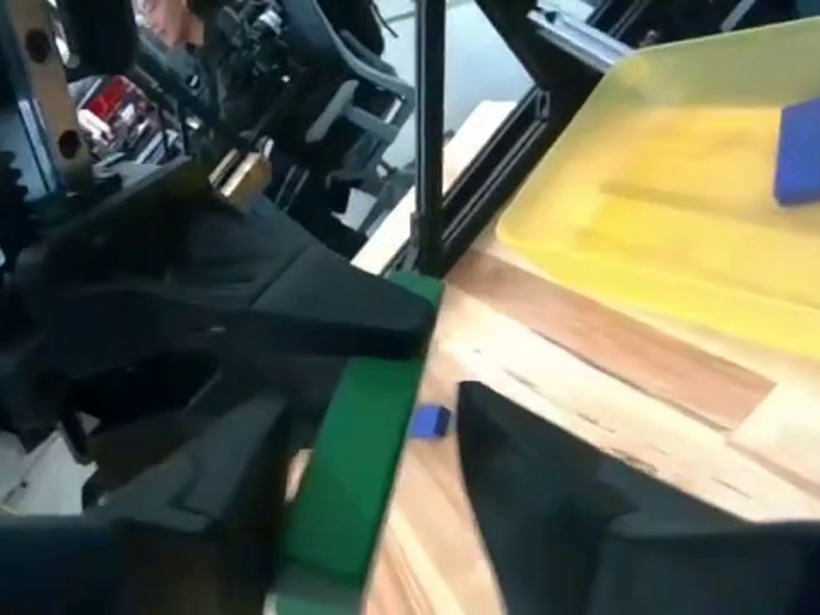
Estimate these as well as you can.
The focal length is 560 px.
**Question:** how far to the blue block at pixel (807, 134) from the fingertips
(in centimeters)
**Answer:** 39.4

**Question:** How far do the arm's fingertips sit from the green block at pixel (339, 504) (centimeters)?
**Answer:** 2.8

